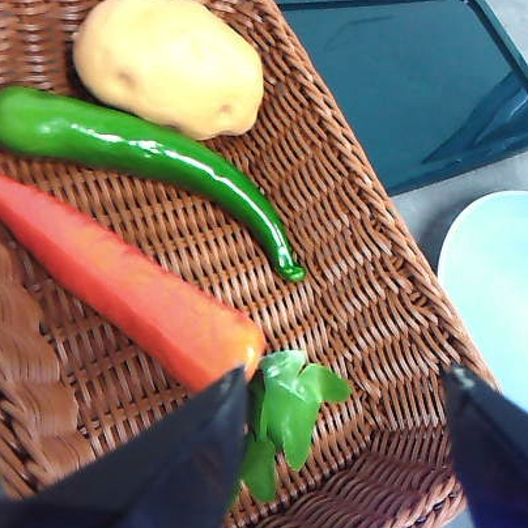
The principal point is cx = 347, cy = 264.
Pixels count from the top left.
Give the vector from the gripper fingertips to the carrot in inches, in the camera frame with x right, y down, z forward.
Answer: (-2.3, 0.1, 4.3)
To reach the pepper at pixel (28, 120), what x, y, z offset in inches should be added to the fingertip position? Axes are the camera's: x right, y down, z forward.
Answer: (-5.5, -3.5, 5.0)
